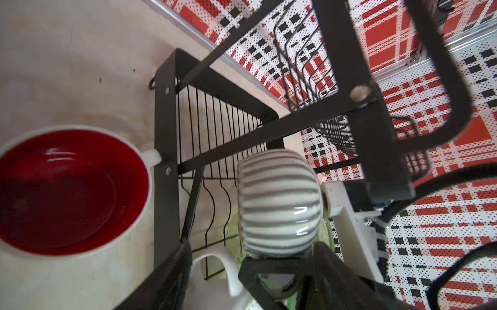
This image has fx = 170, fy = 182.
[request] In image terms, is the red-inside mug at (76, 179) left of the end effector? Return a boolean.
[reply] true
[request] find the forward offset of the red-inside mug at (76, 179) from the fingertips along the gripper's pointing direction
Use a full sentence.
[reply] The fingertips would draw even with the red-inside mug at (76, 179) after a forward move of 0.075 metres.
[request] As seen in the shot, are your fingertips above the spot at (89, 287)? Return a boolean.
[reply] True.
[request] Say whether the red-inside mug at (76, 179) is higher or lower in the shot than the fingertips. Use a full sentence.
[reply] The red-inside mug at (76, 179) is higher in the shot.
